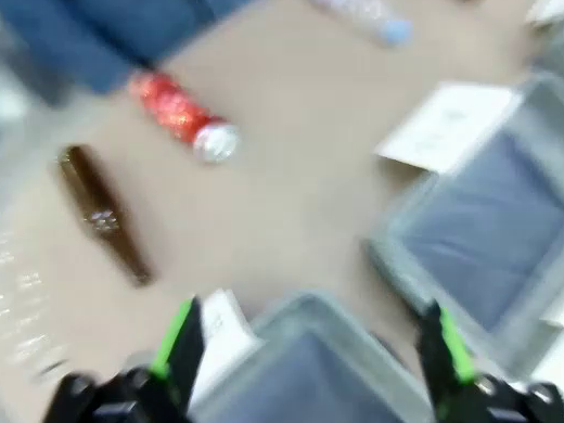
Measured from the camera, the spot at (518, 118) is 466 mm away.
The camera is separated from the spot at (148, 90) by 474 mm.
Of the spot at (220, 331) and the spot at (217, 191), the more distant from the viewpoint is the spot at (217, 191).
